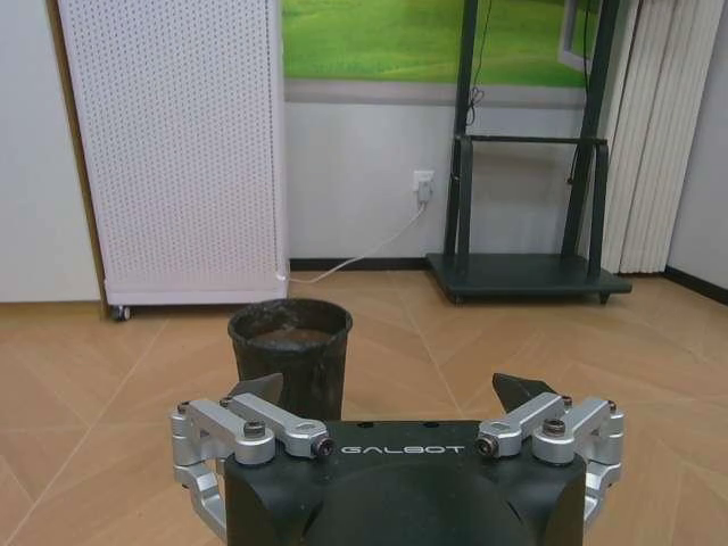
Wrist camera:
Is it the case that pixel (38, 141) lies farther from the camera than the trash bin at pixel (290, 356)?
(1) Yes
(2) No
(1)
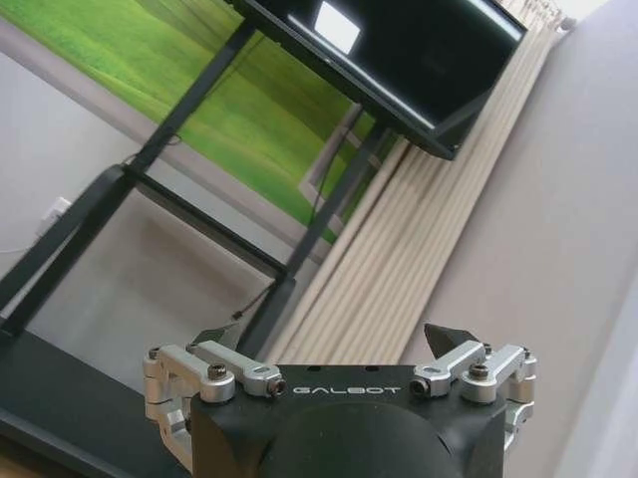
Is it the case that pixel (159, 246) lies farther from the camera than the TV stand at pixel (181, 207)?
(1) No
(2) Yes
(2)
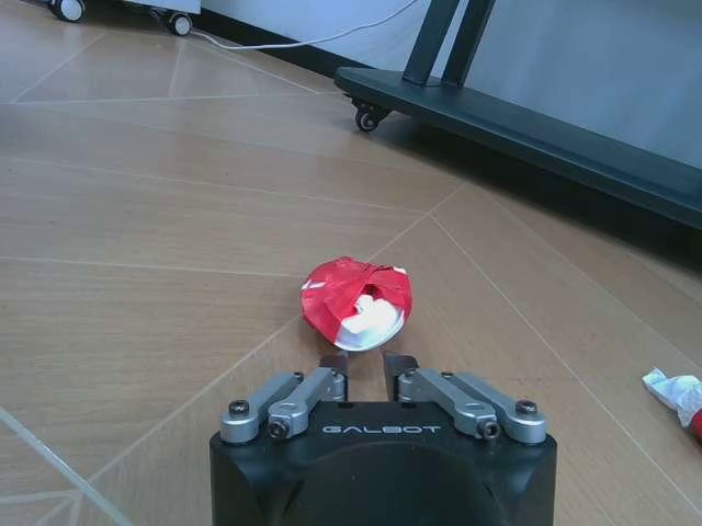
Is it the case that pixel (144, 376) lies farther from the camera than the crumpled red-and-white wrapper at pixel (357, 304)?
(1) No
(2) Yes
(1)
